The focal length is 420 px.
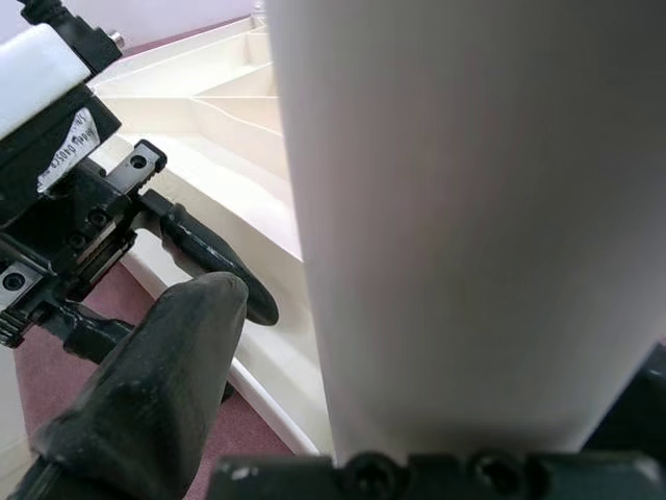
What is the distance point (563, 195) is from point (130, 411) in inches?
2.52

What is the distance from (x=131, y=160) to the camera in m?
0.179

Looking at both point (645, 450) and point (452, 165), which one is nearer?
point (452, 165)

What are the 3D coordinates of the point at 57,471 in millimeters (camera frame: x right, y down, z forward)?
(-36, 29, 54)

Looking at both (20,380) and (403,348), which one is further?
(20,380)

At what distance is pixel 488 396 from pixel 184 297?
2.18 inches

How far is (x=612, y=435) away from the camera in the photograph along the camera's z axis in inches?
2.65

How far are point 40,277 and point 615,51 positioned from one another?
168 millimetres

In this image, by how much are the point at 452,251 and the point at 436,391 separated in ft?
0.099

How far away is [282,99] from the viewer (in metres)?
0.063

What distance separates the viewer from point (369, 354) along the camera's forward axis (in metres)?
0.073

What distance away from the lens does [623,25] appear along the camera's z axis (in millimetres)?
36

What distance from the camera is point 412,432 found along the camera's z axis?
7.9cm

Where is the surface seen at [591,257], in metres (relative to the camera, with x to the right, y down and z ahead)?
(0.029, 0.001, 0.048)

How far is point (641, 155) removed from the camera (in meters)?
0.041

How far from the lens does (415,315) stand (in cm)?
6.1

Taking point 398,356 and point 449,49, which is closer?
point 449,49

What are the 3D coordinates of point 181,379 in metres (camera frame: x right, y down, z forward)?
(-0.024, 0.021, 0.067)

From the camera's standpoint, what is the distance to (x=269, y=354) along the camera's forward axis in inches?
8.05

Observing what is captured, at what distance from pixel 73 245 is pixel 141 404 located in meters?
0.111

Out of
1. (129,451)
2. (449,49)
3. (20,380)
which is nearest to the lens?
(449,49)

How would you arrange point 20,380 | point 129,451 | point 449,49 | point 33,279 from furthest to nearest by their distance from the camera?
point 20,380, point 33,279, point 129,451, point 449,49

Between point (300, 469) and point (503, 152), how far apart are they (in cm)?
4.2
